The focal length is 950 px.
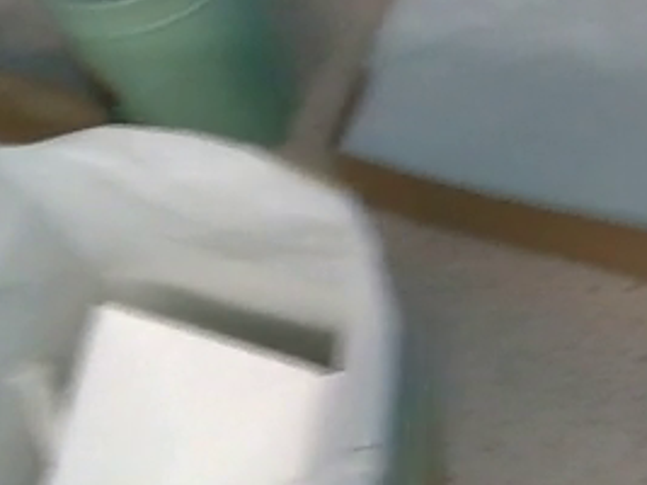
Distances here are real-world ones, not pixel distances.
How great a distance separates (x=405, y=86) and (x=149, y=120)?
0.462 ft

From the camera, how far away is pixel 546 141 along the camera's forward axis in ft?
1.607

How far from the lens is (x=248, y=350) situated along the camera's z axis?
308mm

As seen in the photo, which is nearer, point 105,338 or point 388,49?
point 105,338

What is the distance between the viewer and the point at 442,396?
0.484m

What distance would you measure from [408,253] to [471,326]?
5.6cm

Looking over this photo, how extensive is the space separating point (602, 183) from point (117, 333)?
0.263m

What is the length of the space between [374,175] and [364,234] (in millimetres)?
275

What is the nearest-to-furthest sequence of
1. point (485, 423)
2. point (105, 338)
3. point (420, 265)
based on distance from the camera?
point (105, 338) < point (485, 423) < point (420, 265)

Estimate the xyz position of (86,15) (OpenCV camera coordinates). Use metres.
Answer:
(-0.109, -0.106, 0.449)

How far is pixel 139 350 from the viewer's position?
1.041 ft

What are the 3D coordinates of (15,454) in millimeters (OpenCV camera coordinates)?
(-102, 71, 335)

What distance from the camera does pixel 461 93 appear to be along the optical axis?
1.700 feet

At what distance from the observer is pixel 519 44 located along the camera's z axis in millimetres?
531

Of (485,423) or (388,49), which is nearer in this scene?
(485,423)

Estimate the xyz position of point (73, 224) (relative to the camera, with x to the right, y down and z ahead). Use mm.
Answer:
(-78, -6, 311)

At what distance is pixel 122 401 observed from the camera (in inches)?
12.56

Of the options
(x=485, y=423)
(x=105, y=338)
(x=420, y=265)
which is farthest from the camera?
(x=420, y=265)

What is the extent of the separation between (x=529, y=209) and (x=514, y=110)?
2.56 inches

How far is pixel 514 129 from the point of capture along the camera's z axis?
499mm

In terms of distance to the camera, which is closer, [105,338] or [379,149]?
[105,338]

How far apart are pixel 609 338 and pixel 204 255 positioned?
25.3cm

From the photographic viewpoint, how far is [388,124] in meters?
0.512
